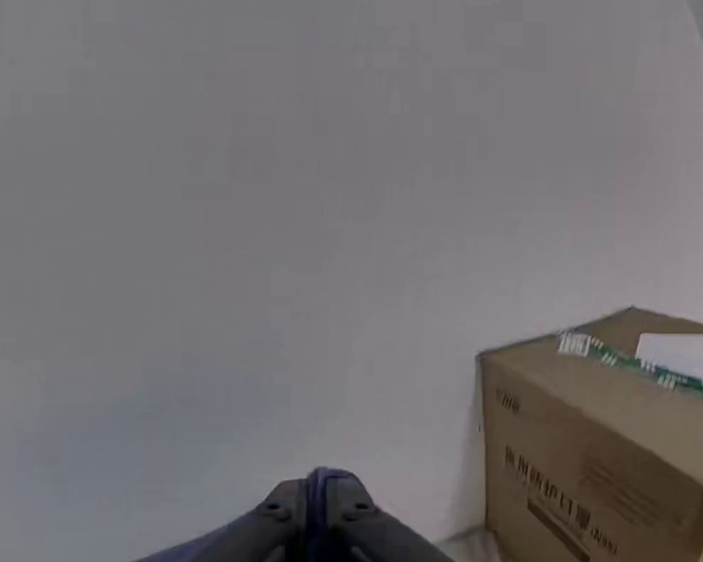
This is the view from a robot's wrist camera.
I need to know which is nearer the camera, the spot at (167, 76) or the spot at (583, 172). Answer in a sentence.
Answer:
Looking at the spot at (167, 76) and the spot at (583, 172), what sits nearer the lens is the spot at (167, 76).
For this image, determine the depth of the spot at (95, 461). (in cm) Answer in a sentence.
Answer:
Along the camera's viewing axis, the spot at (95, 461) is 66.7 cm out.
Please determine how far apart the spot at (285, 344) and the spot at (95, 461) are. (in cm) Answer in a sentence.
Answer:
The spot at (285, 344) and the spot at (95, 461) are 48.2 cm apart.
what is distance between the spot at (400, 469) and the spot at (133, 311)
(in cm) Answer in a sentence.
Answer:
The segment joining the spot at (400, 469) and the spot at (133, 311) has a length of 66.7 cm.
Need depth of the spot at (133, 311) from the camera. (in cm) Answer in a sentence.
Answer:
Along the camera's viewing axis, the spot at (133, 311) is 67.4 cm out.
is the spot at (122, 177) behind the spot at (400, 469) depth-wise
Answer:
no
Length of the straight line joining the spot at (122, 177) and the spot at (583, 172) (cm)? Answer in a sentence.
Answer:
Measured in 3D, the distance from the spot at (122, 177) to the spot at (583, 172) is 102.8 cm.
